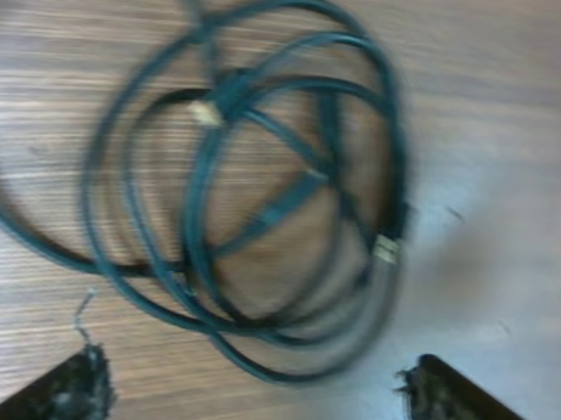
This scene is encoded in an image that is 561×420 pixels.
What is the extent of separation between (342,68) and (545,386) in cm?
25.9

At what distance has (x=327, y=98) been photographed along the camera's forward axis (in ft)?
0.78

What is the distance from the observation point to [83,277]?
0.21 m

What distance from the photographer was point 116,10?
0.20 metres

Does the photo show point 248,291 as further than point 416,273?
No

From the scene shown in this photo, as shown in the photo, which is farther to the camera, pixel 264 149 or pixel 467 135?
pixel 467 135

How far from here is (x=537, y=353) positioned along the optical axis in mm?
316

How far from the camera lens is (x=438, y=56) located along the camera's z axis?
26.4 centimetres

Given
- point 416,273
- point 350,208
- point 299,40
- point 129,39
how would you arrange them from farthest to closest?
point 416,273 → point 350,208 → point 299,40 → point 129,39

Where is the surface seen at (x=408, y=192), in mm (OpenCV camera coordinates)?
(72, -10, 266)

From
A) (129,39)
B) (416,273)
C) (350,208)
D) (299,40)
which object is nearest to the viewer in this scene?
(129,39)

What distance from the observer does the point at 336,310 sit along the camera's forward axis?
0.26 meters

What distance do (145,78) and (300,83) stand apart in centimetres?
7.4

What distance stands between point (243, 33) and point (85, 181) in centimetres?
10.1

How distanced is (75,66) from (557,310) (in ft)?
1.08

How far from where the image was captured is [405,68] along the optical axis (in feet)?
0.84

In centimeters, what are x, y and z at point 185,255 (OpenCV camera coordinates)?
(-4.5, 2.2, 22.1)

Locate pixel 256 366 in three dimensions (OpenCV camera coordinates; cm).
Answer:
(-1.3, 8.0, 23.9)

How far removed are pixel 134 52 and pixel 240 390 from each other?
6.86 inches

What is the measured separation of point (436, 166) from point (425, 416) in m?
0.20

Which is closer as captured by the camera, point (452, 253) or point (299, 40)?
point (299, 40)

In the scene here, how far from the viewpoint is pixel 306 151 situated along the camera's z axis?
0.779 ft

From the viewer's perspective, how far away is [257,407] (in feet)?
0.81
